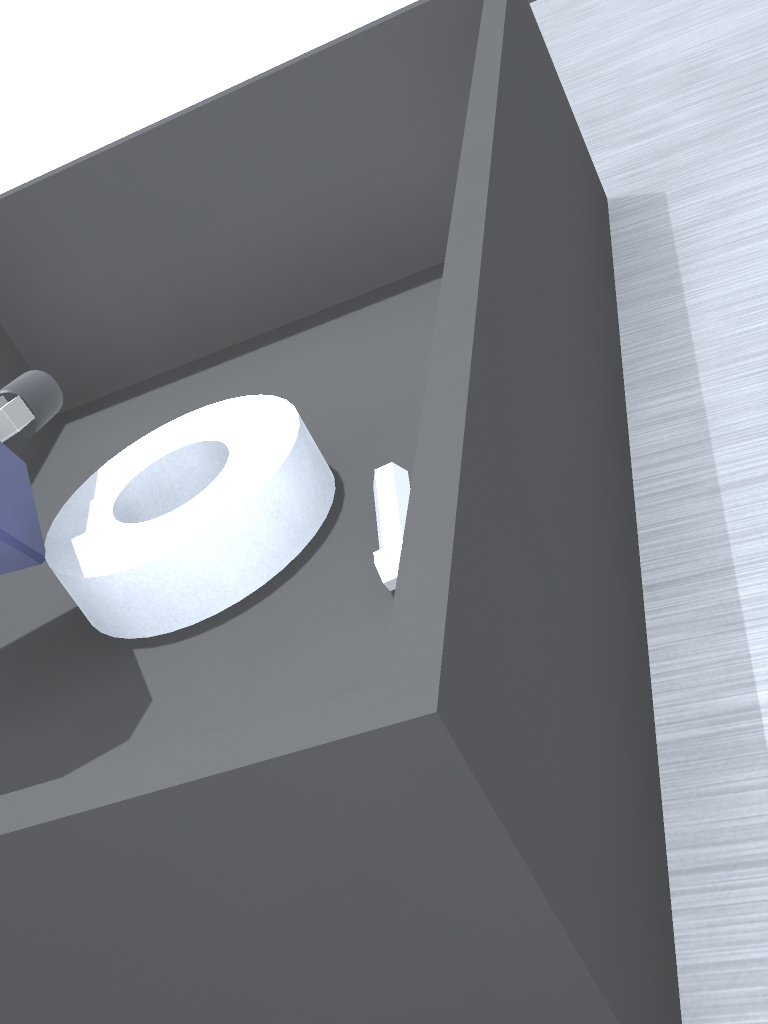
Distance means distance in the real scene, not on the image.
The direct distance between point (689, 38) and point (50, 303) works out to 0.25 metres.
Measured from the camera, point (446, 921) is 0.15 metres away.
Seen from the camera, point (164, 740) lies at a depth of 0.28 metres.
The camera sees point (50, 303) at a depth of 0.44 metres.
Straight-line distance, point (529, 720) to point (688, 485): 0.13 metres.
